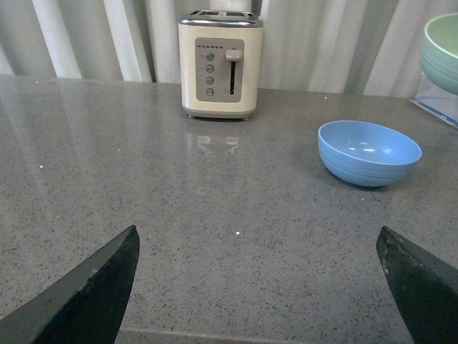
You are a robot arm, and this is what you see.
The blue bowl at (x=368, y=154) sideways from the fingers: how far in cm?
Answer: Right by 20.5cm.
How far is the blue bowl at (x=368, y=154) beyond where the jaws currently end, along the gripper axis in cm?
Answer: 31.5cm.
